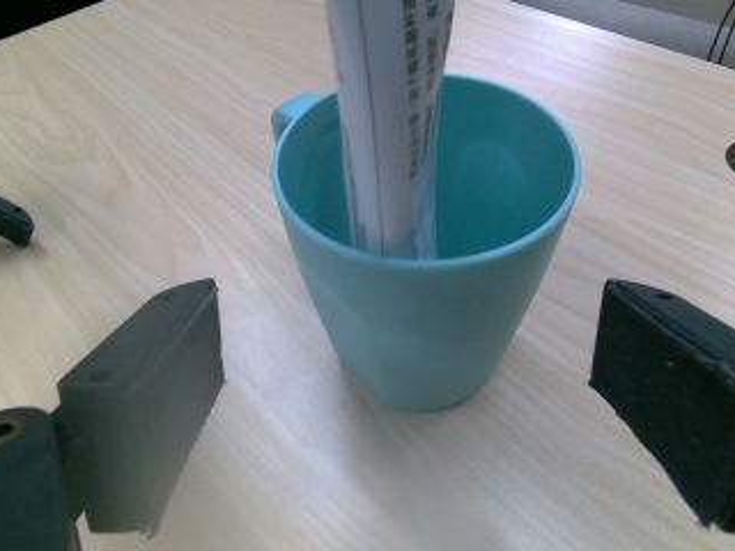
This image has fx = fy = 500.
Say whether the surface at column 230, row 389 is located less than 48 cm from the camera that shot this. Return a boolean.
true
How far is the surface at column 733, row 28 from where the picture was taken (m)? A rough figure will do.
~1.17 m
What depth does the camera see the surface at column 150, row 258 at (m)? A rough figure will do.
~0.26 m
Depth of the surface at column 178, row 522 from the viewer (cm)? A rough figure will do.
~18 cm
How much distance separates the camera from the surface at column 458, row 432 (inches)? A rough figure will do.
~8 in
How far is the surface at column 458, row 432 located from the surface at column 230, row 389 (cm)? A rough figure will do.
~10 cm
